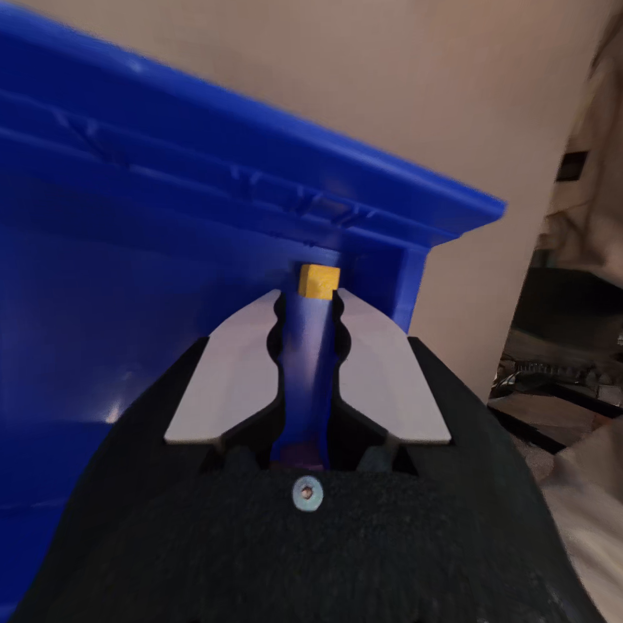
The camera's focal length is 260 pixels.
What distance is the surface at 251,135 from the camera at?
about 0.070 m
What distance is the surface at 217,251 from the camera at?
about 0.160 m
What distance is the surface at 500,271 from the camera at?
about 0.228 m
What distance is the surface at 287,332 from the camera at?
about 0.182 m
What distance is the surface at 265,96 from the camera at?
about 0.155 m
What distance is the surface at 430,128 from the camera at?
about 0.187 m
